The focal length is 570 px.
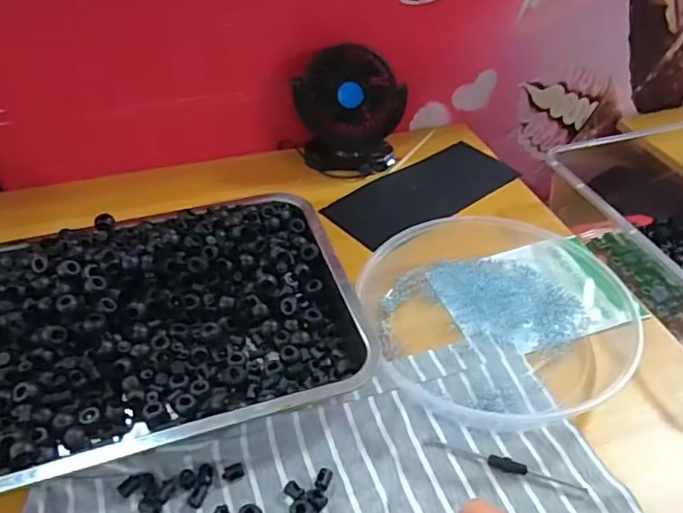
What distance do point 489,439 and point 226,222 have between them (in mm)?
294

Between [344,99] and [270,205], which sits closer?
[270,205]

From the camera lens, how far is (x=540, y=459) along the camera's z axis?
409 millimetres

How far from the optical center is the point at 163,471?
39.7cm

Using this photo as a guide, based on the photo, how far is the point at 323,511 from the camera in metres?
0.379

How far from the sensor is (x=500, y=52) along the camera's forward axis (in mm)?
736

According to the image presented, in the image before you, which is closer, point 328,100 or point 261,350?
point 261,350

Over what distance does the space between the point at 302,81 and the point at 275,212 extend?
16.7cm

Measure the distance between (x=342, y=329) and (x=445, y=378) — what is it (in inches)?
3.68

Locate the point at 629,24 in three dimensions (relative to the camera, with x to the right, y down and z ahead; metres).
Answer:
(0.397, -0.320, 0.770)

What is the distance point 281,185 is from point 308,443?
33.7cm

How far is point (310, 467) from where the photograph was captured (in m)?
0.404

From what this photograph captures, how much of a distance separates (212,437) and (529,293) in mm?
303

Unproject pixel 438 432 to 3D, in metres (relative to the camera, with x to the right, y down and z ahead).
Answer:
(0.073, 0.132, 0.425)

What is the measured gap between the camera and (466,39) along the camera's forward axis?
70.7 centimetres

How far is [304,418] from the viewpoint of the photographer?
431 millimetres

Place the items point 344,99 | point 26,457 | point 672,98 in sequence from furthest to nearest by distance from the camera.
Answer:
point 672,98 → point 344,99 → point 26,457

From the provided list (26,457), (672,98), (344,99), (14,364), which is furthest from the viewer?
(672,98)

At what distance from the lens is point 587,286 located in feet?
1.738

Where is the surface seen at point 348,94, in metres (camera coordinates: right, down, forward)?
(0.008, -0.180, 0.632)

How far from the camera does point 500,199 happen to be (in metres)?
0.659

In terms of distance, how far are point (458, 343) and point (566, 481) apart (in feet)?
0.441
